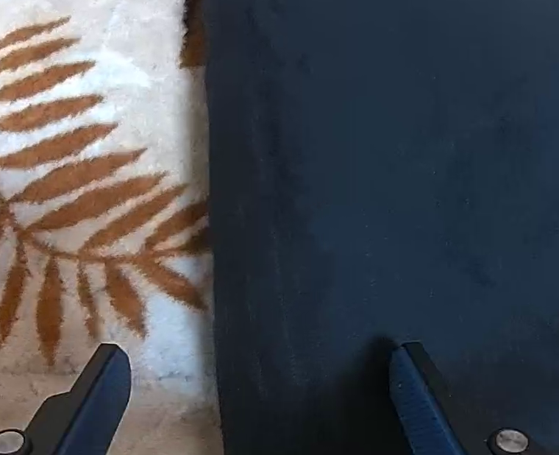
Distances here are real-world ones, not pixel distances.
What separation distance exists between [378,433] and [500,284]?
5.8cm

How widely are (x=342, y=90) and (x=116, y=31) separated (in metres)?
0.119

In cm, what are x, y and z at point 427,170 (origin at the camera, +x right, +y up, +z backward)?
(4.5, 1.7, -13.2)

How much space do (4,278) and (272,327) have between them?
0.318 ft

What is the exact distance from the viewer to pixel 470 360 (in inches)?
4.63

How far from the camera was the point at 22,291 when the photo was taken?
5.42 inches

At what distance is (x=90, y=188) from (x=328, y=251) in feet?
0.306

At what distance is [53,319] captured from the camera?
137 mm

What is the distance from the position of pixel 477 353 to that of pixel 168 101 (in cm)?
14.8

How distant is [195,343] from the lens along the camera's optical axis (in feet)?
0.473

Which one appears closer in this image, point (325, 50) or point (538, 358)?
point (538, 358)

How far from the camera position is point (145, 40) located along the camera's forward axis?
0.190 m

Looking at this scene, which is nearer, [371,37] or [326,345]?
[326,345]

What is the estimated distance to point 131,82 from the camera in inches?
7.05

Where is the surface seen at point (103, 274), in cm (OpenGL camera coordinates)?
(-6.0, -1.6, -14.7)

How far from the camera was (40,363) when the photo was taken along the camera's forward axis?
0.427ft

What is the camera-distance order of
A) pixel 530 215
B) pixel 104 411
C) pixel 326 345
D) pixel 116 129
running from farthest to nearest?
pixel 116 129 > pixel 530 215 > pixel 326 345 > pixel 104 411

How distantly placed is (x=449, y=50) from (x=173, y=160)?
0.365 feet

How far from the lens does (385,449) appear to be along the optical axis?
107mm

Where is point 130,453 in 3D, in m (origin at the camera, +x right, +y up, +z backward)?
(-0.047, -0.072, -0.127)

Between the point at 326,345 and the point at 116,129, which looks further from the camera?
the point at 116,129

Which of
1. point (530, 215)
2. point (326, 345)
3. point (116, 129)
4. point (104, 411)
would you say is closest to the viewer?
point (104, 411)

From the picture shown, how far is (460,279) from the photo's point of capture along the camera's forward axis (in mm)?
125
